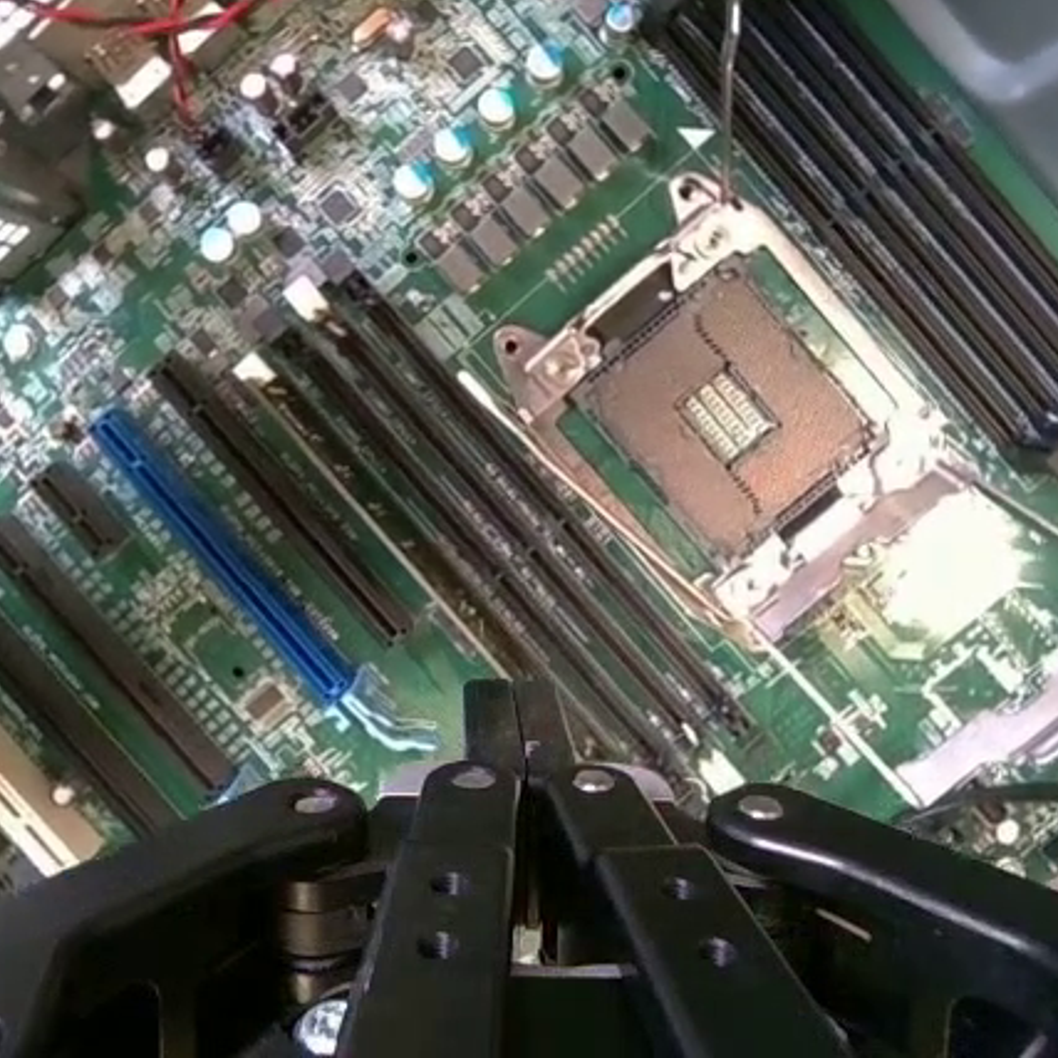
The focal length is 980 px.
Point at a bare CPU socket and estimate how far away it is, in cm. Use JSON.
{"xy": [727, 407], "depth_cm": 23.7}
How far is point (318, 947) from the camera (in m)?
0.105
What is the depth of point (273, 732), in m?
0.251
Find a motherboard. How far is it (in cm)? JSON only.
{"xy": [462, 189], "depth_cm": 23.7}
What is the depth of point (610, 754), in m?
0.242
